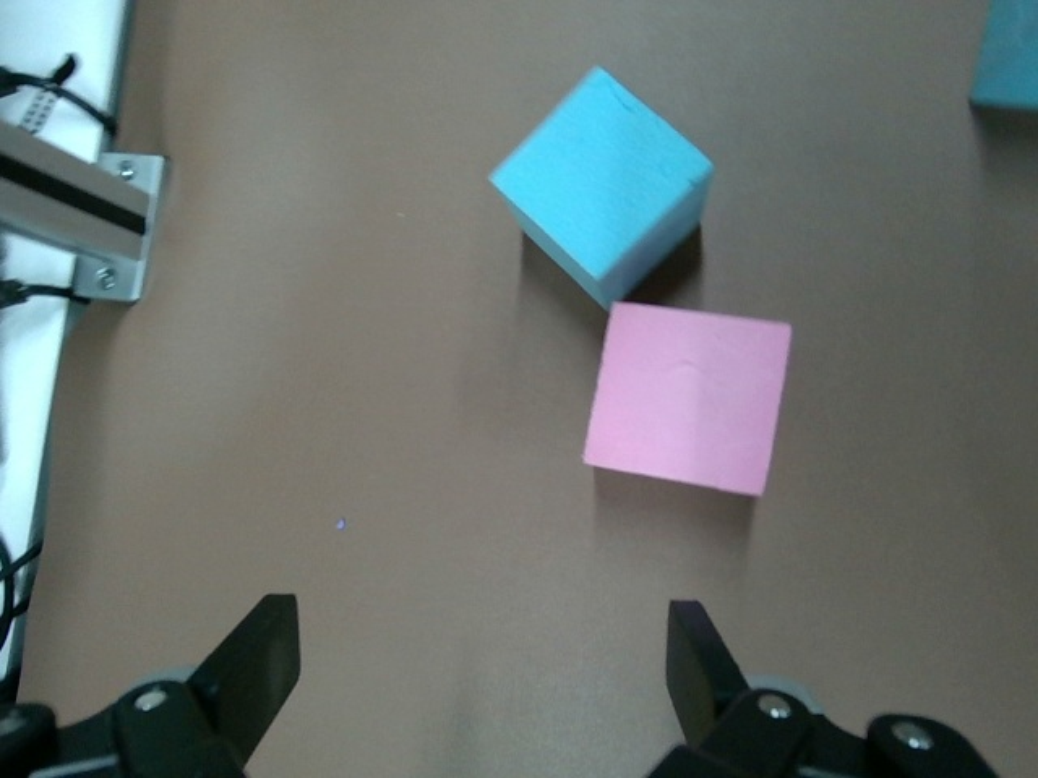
Can you estimate how wide the pink block seen at (690, 380) actually is? Measure in inches. Leave out the unit.
=> 2.5
Tell me how far into the scene the pink block seen at (690, 380) sits, measured from the camera. Measure in inches. Leave out the unit.
=> 8.7
